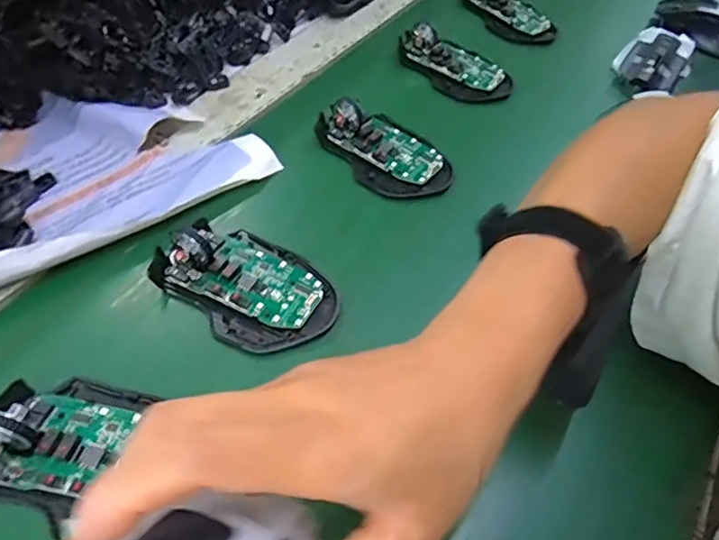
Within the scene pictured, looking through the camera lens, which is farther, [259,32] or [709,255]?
[259,32]

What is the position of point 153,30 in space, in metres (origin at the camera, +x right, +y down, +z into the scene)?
(-0.165, -0.194, 0.467)

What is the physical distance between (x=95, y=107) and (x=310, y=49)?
196 mm

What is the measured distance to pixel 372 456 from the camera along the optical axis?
15.6 centimetres

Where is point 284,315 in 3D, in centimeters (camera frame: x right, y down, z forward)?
(-4.4, 2.8, 32.6)

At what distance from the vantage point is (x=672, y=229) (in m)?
0.270

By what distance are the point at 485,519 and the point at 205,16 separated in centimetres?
48.1

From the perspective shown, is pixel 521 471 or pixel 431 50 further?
pixel 431 50

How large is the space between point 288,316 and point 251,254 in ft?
0.181

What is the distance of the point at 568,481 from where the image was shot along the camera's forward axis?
0.298m

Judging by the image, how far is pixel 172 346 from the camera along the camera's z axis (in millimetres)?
385

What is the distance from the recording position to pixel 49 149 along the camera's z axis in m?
0.410

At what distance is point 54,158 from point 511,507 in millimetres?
387

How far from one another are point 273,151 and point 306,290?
13.9cm

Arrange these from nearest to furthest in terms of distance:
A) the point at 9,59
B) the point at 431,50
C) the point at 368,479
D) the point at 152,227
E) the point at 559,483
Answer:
1. the point at 368,479
2. the point at 559,483
3. the point at 152,227
4. the point at 9,59
5. the point at 431,50

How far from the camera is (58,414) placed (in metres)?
0.285

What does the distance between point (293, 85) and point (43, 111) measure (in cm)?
18.8

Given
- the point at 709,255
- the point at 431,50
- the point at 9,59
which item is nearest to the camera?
the point at 709,255

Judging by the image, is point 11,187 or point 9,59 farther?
point 9,59

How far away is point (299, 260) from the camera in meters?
0.358

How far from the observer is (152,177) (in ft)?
1.300

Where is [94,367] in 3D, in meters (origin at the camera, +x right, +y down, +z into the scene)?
(-0.178, 0.067, 0.379)

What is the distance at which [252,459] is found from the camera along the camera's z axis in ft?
0.472
